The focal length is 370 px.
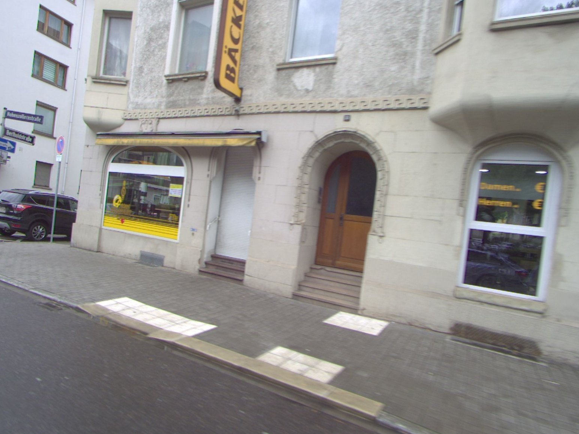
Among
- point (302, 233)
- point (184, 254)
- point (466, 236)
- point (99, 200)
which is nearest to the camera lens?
point (466, 236)

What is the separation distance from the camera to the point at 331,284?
7.57 meters

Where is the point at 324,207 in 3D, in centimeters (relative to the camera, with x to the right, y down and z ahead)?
(77, -19, 826)

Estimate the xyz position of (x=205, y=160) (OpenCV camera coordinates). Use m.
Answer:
(-2.00, -1.28, 8.70)

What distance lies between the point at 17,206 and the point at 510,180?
48.8ft

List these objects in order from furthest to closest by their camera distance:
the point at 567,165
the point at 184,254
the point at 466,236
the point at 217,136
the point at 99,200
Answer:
the point at 99,200 > the point at 184,254 > the point at 217,136 > the point at 466,236 > the point at 567,165

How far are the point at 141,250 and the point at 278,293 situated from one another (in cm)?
423

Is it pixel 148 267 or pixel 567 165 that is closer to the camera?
pixel 567 165

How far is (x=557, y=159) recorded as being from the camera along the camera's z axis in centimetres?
579

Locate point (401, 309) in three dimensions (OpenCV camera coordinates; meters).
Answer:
(1.92, 1.54, 6.45)

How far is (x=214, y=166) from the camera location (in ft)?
28.2

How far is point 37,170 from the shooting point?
2332 centimetres

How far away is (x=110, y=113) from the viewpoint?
10.1 m

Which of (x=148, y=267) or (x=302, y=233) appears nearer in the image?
(x=302, y=233)

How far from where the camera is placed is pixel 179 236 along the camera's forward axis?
29.4 ft

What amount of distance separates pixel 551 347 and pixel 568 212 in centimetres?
190

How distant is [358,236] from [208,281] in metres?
3.36

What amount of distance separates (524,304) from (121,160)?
10.3 metres

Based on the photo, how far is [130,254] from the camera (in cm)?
970

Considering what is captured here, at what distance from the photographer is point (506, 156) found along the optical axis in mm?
6161

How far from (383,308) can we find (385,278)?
506 mm

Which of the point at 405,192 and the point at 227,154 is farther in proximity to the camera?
the point at 227,154

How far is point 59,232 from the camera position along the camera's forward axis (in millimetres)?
13121
